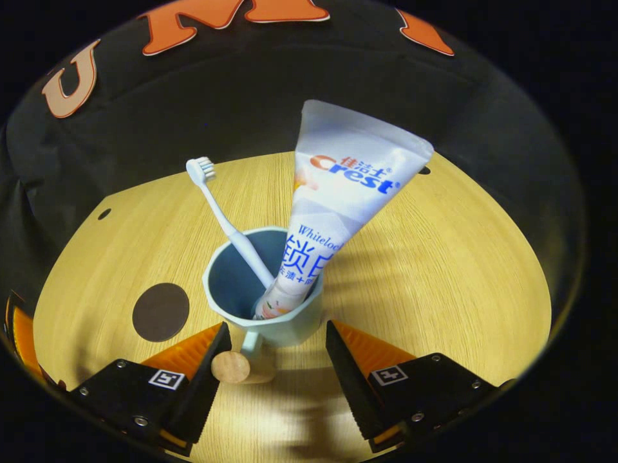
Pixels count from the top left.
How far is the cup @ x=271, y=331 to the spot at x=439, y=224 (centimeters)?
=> approx 26.6 centimeters
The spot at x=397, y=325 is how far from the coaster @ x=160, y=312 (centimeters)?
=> I get 25.0 centimeters.
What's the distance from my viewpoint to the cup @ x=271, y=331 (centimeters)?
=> I'd estimate 10.6 centimeters.
